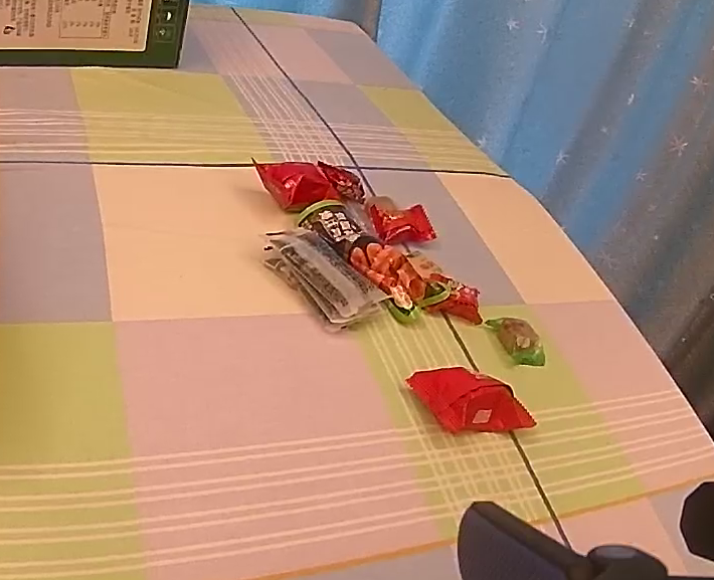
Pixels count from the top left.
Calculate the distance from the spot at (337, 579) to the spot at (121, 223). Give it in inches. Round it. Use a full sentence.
The actual distance between the spot at (337, 579) and the spot at (121, 223) is close to 11 in.
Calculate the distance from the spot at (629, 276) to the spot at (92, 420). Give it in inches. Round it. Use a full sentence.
The actual distance between the spot at (629, 276) and the spot at (92, 420) is close to 47 in.
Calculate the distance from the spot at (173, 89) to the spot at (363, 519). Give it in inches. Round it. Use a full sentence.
The actual distance between the spot at (173, 89) and the spot at (363, 519) is close to 18 in.
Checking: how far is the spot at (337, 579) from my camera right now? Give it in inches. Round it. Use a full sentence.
The estimated depth of the spot at (337, 579) from the camera is 13 in.
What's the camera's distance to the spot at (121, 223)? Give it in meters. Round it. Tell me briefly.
The spot at (121, 223) sits 0.48 m from the camera.
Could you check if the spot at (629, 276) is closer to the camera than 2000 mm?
yes
